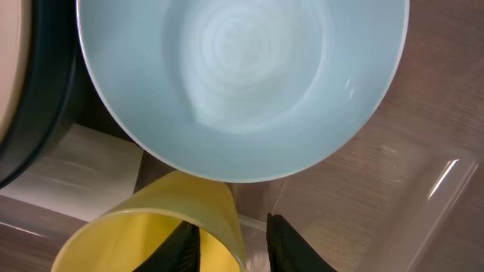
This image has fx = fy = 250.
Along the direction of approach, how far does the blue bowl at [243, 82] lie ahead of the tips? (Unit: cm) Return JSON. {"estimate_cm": 7}
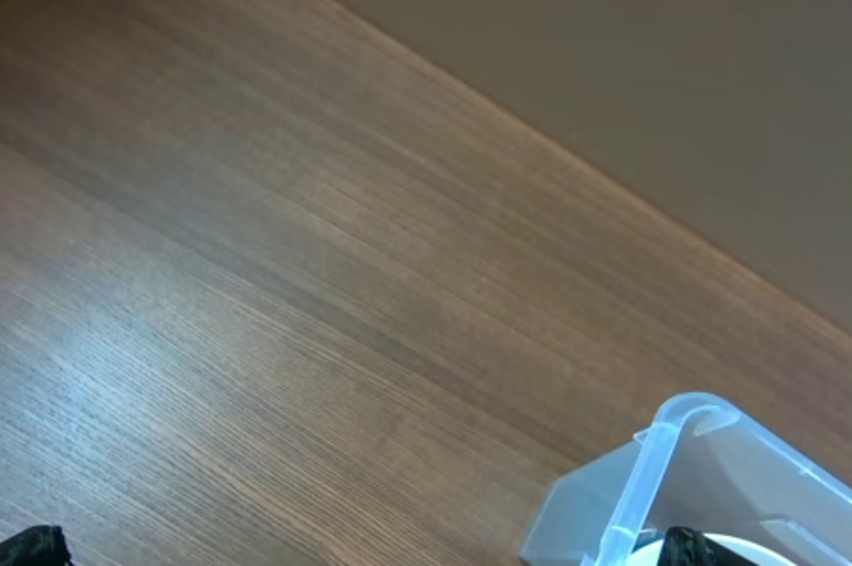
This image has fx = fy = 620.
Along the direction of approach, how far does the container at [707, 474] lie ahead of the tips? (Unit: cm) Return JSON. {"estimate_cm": 19}
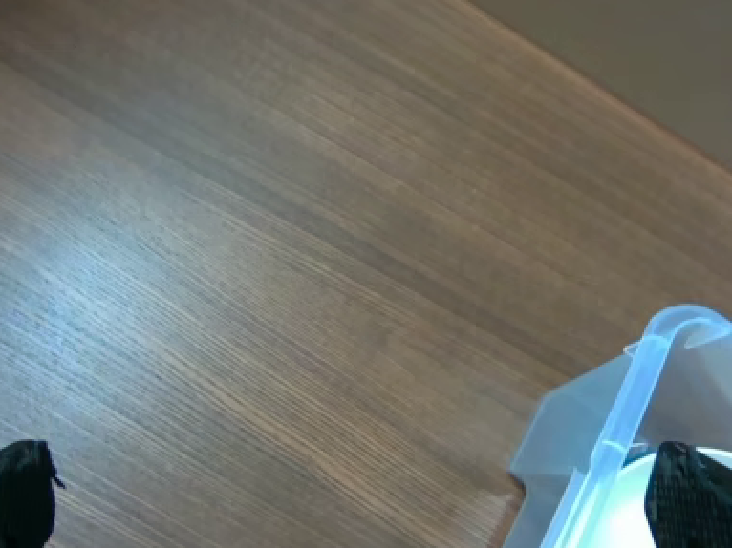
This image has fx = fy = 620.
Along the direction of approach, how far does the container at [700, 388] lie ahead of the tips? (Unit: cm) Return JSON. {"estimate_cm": 19}
